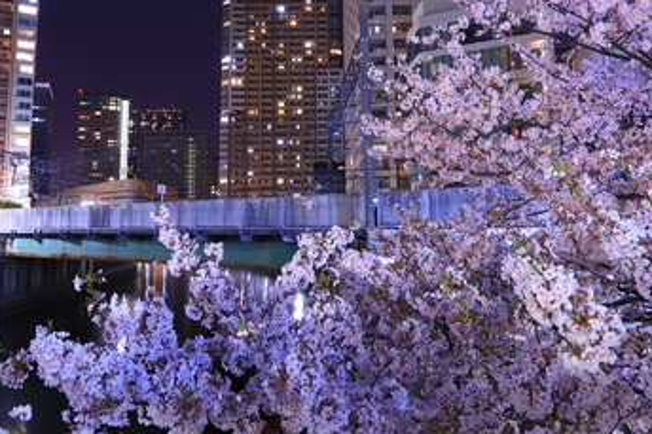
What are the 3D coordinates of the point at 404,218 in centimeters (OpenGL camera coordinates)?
(115, 1, -837)

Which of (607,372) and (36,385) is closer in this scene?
(607,372)

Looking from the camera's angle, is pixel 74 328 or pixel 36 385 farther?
pixel 74 328

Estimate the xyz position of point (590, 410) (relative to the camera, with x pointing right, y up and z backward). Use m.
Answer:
(2.05, -1.48, -4.64)

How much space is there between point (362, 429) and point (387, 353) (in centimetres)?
93

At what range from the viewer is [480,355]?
19.7 feet

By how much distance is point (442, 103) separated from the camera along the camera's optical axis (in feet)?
31.9

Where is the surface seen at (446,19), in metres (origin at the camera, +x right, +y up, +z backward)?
(10.59, 17.54, -48.26)

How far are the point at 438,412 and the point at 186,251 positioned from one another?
3778 millimetres

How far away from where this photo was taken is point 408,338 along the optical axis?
6611mm

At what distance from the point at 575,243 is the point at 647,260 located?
4.92 feet

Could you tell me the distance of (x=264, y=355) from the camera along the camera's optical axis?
262 inches

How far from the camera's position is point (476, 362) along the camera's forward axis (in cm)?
638

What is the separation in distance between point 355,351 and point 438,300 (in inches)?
47.4

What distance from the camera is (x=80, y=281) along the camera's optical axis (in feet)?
23.8

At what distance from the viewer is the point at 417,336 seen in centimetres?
653

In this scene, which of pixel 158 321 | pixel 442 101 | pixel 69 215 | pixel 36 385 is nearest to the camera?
pixel 158 321

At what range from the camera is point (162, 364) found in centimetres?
654

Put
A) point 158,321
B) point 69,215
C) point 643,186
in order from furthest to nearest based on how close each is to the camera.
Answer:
point 69,215
point 158,321
point 643,186

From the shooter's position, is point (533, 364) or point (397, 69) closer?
point (533, 364)

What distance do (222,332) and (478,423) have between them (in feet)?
10.0

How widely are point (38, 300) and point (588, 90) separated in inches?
1825

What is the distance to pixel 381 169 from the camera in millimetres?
67469
